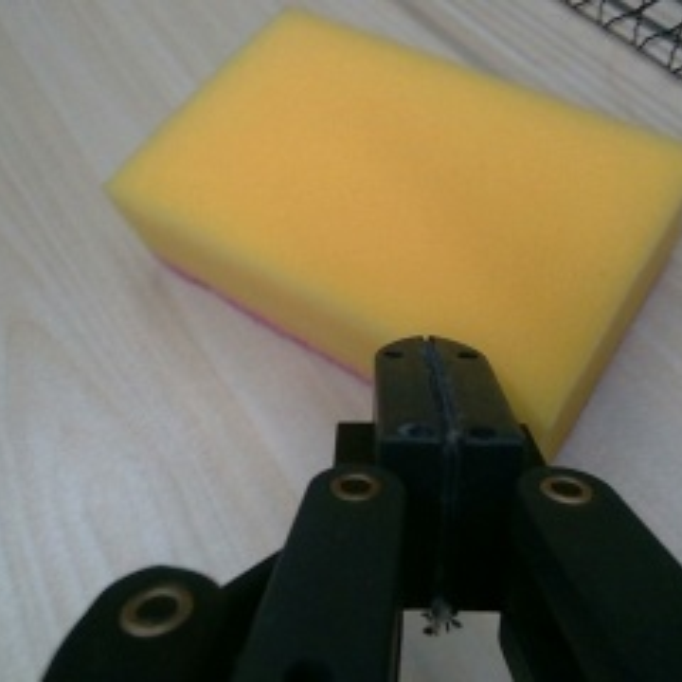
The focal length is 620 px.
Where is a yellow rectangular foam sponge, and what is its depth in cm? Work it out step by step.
Pixel: (396, 200)
Opposite edges: (176, 111), (634, 306)
Size in pixels = √((634 - 176)² + (306 - 111)²) = 498 px
Actual size ≈ 11.0 cm
Distance = focal length · actual size / size in pixels = 620 · 11.0 / 498 = 13.7 cm
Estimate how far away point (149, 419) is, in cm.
14.1
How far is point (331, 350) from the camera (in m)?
0.14
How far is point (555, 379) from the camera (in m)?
0.09
